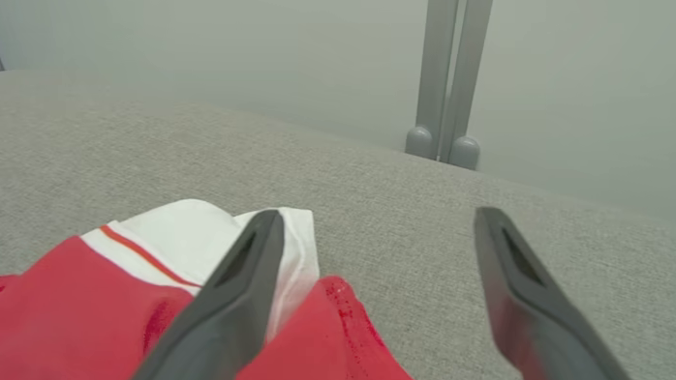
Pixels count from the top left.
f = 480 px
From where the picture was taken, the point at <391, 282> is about two hundred seventy millimetres away.
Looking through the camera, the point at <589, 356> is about sixty-nine millimetres away.
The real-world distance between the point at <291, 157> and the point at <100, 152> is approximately one hundred fifty-one millimetres.
